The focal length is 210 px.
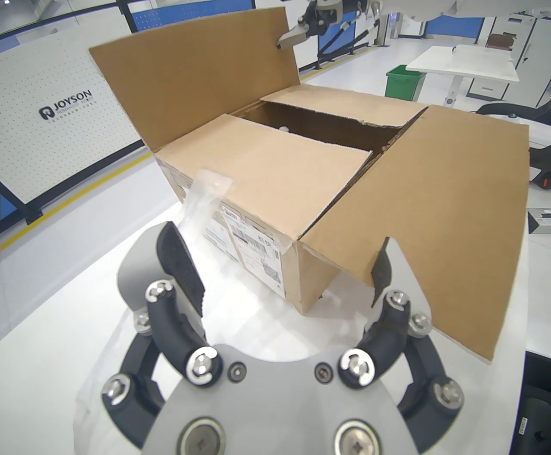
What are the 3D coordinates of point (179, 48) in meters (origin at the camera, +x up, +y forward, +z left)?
(0.218, 0.236, 0.126)

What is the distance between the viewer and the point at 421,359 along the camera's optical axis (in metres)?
0.07

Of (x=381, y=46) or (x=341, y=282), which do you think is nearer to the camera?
(x=341, y=282)

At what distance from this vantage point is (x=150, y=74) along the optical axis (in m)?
0.23

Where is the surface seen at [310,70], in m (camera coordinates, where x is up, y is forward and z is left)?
(2.751, 3.521, -0.490)

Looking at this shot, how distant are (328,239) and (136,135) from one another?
253.0cm

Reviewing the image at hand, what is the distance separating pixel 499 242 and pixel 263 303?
252mm

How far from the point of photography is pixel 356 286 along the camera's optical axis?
0.29 metres

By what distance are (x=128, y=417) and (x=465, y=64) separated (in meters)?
1.81

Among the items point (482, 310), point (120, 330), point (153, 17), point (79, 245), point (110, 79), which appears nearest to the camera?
point (482, 310)

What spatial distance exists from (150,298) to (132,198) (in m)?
1.90

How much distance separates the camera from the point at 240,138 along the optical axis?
0.24 m

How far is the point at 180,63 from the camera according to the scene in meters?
0.24

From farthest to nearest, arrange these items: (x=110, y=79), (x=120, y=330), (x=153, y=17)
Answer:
(x=153, y=17) → (x=120, y=330) → (x=110, y=79)

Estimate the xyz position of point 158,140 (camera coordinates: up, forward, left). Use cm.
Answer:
(11.3, 26.1, 16.0)

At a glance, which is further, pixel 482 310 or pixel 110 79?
pixel 110 79

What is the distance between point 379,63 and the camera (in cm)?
356.6

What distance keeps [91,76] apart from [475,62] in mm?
2741

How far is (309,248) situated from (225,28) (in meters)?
0.32

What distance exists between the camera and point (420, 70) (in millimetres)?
1150

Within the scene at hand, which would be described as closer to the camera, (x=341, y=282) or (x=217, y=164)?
(x=217, y=164)

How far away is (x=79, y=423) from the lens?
20.7cm

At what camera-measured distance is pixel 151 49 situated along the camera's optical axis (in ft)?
0.71
